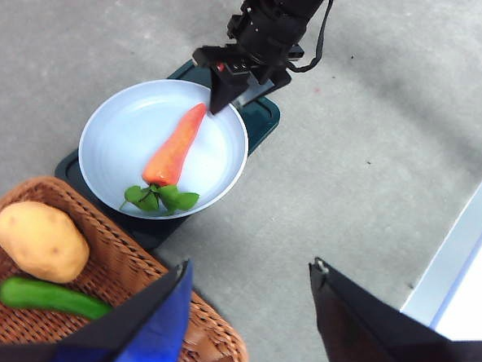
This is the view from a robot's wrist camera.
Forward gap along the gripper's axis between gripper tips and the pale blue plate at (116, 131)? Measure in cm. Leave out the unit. 37.6
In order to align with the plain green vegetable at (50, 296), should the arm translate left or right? left
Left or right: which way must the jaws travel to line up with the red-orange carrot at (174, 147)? left
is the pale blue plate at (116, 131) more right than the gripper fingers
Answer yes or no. no
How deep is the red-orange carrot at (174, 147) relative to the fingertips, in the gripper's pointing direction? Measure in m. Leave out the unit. 0.327
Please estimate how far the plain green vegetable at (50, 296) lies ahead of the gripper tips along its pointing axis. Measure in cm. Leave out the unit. 19.3
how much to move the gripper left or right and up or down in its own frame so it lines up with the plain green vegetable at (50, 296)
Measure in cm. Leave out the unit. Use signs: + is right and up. [-19.3, -14.2]
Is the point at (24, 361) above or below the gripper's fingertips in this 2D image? below
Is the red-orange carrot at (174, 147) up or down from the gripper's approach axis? down
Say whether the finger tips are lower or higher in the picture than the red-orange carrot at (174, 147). lower
